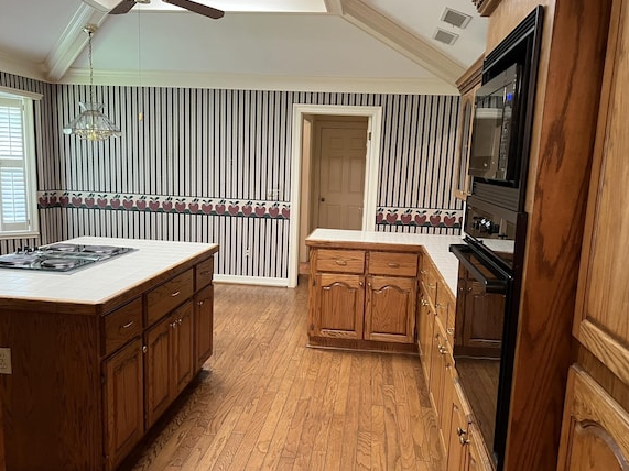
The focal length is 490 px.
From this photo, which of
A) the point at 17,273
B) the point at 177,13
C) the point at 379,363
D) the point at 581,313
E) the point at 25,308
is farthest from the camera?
the point at 177,13

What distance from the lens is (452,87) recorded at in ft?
17.4

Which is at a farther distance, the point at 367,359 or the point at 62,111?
the point at 62,111

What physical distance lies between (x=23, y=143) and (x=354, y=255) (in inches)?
166

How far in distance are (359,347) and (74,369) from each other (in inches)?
95.9

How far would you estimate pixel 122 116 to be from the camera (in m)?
5.89

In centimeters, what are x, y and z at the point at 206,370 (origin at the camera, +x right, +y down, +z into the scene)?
(-77, 96, 350)

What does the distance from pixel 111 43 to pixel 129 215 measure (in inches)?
76.9

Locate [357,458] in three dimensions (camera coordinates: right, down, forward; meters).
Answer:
(0.22, 1.14, 2.50)

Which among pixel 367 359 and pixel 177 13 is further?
pixel 177 13

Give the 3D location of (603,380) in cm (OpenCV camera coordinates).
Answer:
(56, 28, 95)

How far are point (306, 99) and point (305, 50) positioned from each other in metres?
0.65

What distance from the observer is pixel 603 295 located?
0.94 meters

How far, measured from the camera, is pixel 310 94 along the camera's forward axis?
18.4 ft

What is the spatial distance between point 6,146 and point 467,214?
212 inches

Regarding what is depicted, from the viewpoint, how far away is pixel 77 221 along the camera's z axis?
20.2ft

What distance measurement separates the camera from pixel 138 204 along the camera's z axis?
601 cm

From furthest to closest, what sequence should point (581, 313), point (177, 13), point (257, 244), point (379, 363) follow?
point (257, 244), point (177, 13), point (379, 363), point (581, 313)

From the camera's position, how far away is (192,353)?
3.04 m

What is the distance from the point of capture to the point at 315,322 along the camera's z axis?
3.91 m

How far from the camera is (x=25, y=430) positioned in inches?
80.0

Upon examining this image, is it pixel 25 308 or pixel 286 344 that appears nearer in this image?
pixel 25 308

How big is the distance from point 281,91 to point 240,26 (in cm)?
98
